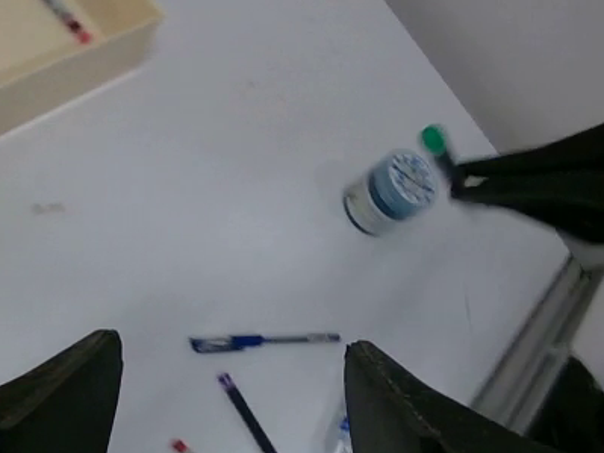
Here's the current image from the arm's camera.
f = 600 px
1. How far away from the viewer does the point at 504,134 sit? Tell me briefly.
The point at 504,134 sits about 87.3 cm away.
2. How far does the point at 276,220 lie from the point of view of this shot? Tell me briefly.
Estimated at 57.4 cm.
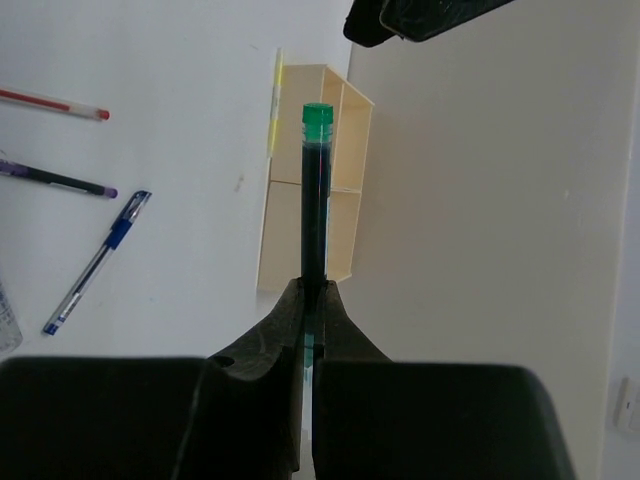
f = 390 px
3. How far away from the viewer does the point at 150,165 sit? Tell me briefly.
The point at 150,165 sits about 38.6 cm away.
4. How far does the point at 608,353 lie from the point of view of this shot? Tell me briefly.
Estimated at 61.0 cm.
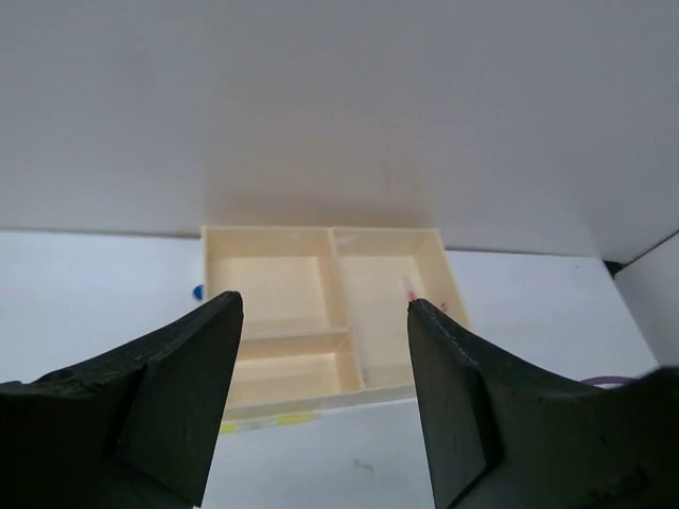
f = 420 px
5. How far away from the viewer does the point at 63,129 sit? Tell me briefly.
The point at 63,129 sits about 39.6 cm away.
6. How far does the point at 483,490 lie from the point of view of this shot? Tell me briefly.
Estimated at 7.6 cm.
